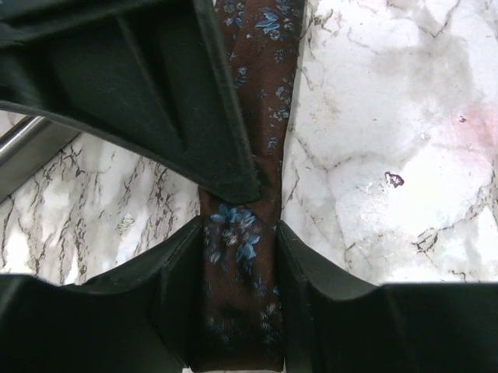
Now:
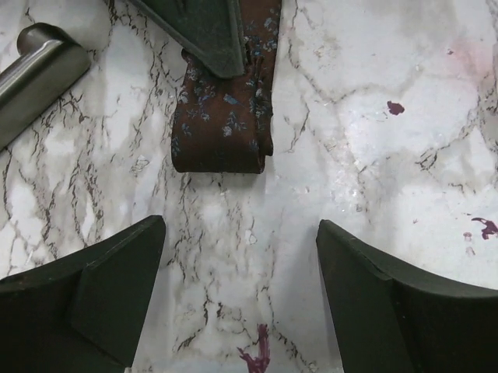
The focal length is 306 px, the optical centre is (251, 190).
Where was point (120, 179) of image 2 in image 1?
[106, 236]
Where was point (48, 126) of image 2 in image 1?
[48, 178]
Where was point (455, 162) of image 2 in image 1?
[459, 246]
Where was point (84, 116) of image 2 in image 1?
[80, 171]
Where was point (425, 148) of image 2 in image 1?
[424, 227]
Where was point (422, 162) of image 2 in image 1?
[419, 243]
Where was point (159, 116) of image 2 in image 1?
[148, 174]
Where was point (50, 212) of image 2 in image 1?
[39, 263]
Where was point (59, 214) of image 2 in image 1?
[47, 265]
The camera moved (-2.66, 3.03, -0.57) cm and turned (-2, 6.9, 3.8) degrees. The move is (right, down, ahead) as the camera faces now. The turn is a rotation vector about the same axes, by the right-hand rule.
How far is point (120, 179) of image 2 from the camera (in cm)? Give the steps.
Same point in image 1: (106, 236)
Lens distortion: small
Corrected for the turn = (106, 236) rotated by (2, -6.9, -3.8) degrees = (62, 239)
Disparity in y = 239 - 179 = 60 px
Pixels from centre = 239 - 190 = 49 px
Depth = (focal length * move down - pixels from centre * move ahead) / disparity = (306 * 3.03 - 49 * (-0.57)) / 60 = (927.18 - (-27.93)) / 60 = 955.11 / 60 = 15.9 cm
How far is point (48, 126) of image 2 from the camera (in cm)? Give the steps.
Same point in image 1: (48, 178)
Lens distortion: small
Corrected for the turn = (48, 178) rotated by (2, -6.9, -3.8) degrees = (-11, 182)
Disparity in x = -11 - 48 = -59 px
Pixels from centre = -11 - 251 = -262 px
Depth = (focal length * move right - pixels from centre * move ahead) / disparity = (306 * (-2.66) - (-262) * (-0.57)) / (-59) = (-813.96 - 149.34) / (-59) = -963.3 / (-59) = 16.3 cm
